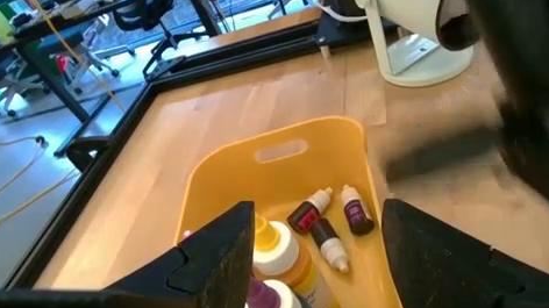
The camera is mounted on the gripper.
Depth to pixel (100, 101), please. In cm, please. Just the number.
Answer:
364.3
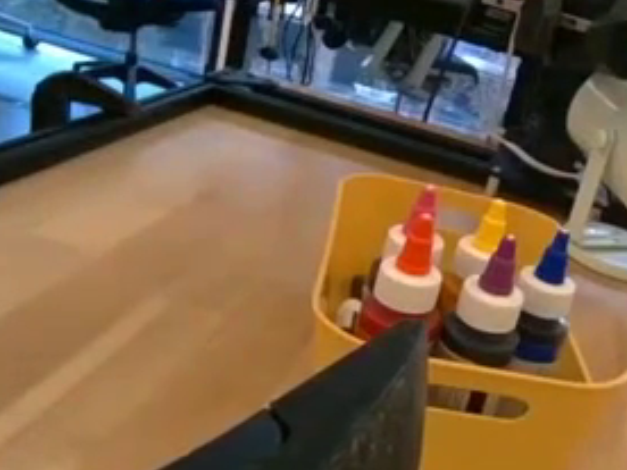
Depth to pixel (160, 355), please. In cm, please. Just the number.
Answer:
41.2
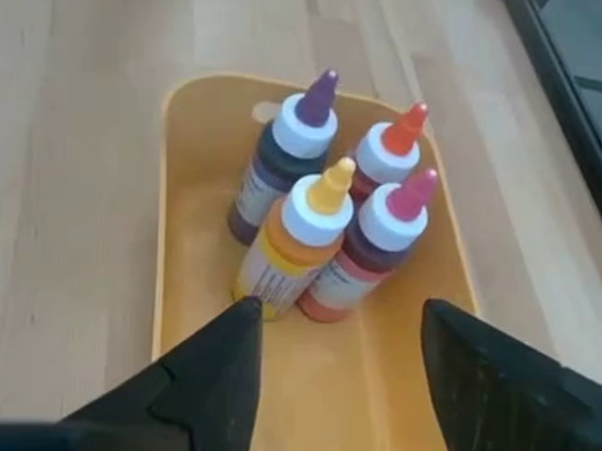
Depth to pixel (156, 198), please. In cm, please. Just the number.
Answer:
29.0
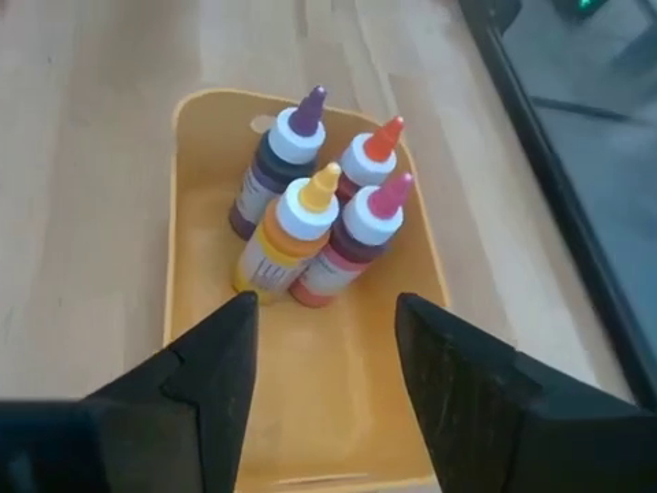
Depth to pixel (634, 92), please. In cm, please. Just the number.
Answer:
283.8
